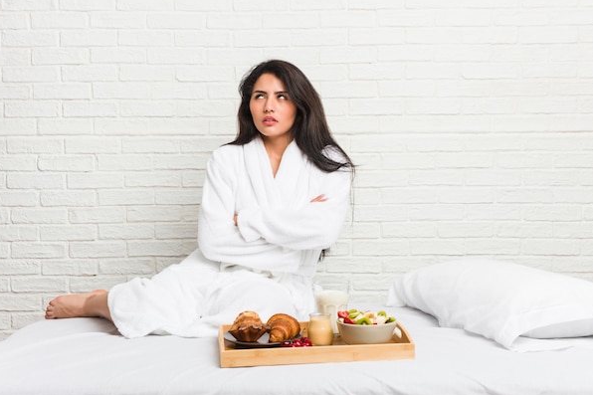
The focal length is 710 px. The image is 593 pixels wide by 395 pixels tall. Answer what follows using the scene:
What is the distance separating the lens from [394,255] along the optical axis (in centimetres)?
345

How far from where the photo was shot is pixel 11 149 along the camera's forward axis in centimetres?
340

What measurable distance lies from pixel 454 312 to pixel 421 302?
12.0 inches

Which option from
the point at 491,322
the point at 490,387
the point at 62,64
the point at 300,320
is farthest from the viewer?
the point at 62,64

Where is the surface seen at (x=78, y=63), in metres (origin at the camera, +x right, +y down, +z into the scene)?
(-1.04, -0.64, 3.39)

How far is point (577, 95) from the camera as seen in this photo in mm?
3428

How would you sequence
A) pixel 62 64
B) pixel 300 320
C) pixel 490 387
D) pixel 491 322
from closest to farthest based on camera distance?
pixel 490 387, pixel 491 322, pixel 300 320, pixel 62 64

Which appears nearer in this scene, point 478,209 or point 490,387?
point 490,387

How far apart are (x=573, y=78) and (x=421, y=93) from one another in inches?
29.3

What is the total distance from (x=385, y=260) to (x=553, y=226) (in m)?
0.83

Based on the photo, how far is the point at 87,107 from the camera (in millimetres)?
3401

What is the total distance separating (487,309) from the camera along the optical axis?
2.22 m

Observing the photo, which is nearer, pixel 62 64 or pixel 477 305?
pixel 477 305

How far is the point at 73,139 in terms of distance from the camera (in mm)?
3404

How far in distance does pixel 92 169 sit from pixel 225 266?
1056 millimetres

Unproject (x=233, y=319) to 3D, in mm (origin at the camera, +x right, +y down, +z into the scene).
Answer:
(-211, 408, 2373)

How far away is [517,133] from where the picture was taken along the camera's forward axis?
3.42 metres

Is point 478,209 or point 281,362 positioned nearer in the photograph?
point 281,362

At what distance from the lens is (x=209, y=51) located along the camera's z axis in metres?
3.38

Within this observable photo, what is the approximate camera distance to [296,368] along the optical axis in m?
1.89

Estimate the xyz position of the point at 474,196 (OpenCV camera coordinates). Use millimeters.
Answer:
(861, -5, 3443)

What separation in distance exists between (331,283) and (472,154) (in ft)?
3.02

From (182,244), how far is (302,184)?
88 cm
